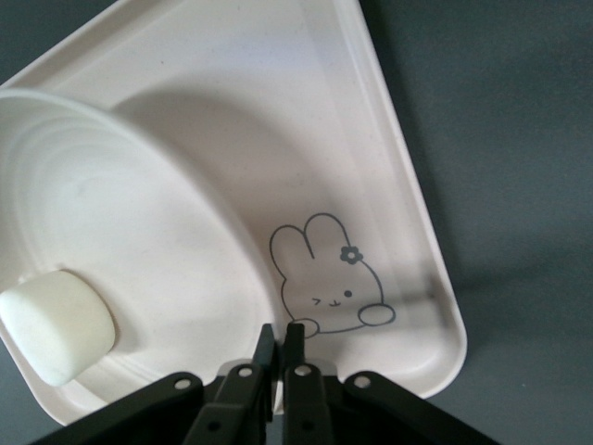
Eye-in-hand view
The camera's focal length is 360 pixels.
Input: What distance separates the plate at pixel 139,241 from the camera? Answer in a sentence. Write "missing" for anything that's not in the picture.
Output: That's 17.8 centimetres.
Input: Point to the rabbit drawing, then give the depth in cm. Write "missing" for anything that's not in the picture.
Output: 329,287, 17.5 centimetres
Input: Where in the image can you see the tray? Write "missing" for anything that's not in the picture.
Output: 371,176
